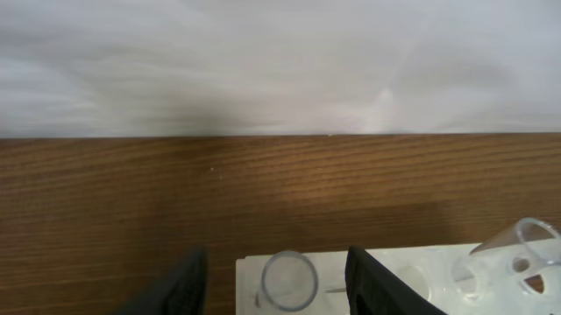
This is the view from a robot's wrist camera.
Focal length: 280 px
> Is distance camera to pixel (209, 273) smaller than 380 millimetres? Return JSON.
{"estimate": true}
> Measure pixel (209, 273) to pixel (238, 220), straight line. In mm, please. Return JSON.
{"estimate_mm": 46}
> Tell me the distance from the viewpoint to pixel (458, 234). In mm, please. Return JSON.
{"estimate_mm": 238}
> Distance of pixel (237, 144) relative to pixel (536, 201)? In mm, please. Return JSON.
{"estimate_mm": 287}
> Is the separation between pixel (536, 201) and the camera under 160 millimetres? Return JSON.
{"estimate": false}
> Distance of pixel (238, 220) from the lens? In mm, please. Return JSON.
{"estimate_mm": 231}
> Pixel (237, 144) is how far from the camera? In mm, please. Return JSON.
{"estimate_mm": 274}
